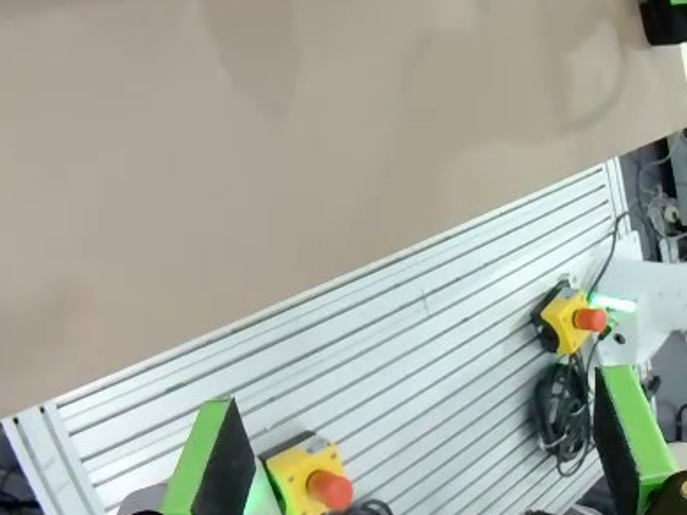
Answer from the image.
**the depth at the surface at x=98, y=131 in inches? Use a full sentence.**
The surface at x=98, y=131 appears at a camera distance of 18.1 inches.

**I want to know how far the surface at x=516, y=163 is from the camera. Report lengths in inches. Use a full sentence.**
The camera depth at the surface at x=516, y=163 is 28.9 inches.

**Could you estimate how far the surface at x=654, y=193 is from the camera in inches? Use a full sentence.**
The camera sees the surface at x=654, y=193 at a depth of 101.1 inches.

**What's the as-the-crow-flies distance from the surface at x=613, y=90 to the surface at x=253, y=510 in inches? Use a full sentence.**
The surface at x=613, y=90 and the surface at x=253, y=510 sit about 29.4 inches from each other.

